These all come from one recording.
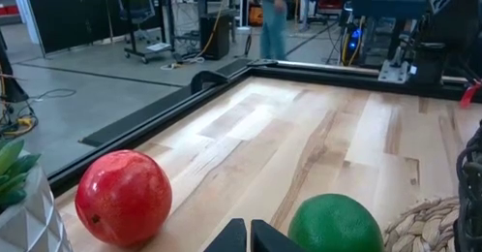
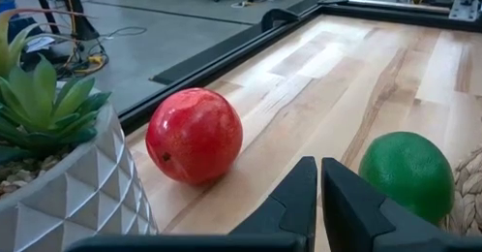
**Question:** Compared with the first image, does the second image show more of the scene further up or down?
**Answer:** down

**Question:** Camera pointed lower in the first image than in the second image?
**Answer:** no

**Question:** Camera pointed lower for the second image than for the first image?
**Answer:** yes

